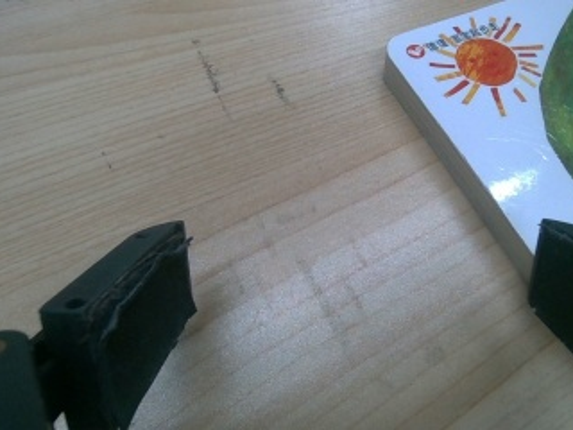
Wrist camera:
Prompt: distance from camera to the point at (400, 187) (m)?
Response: 0.125 meters

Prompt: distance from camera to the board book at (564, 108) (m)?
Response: 0.122 meters

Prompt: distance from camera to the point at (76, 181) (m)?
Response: 0.130 meters

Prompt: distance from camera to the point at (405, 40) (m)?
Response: 0.137 meters

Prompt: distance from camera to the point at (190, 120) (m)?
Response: 0.139 meters

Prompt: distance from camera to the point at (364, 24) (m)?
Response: 0.159 meters

